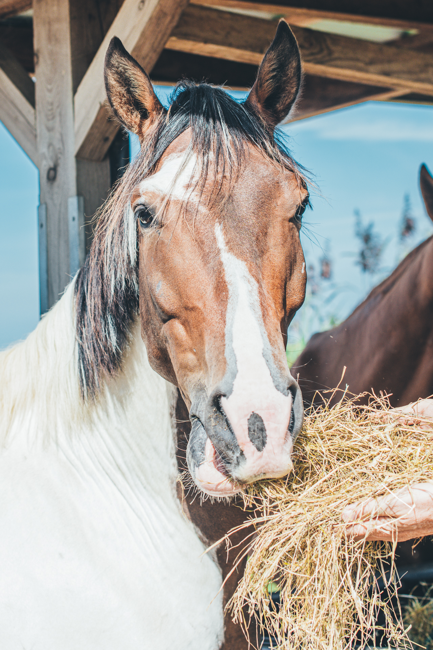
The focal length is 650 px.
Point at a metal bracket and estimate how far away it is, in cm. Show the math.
Location: (43, 258)
Edge pixels: (43, 203), (43, 314)
Span in the image = 314 - 203 = 111 px
Real span: about 25.0 cm
Distance from the camera = focal length * real span / span in the image = 650 * 25.0 / 111 = 146.4 cm
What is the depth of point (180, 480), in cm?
94.0
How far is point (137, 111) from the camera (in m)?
0.956
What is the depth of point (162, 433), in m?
0.983
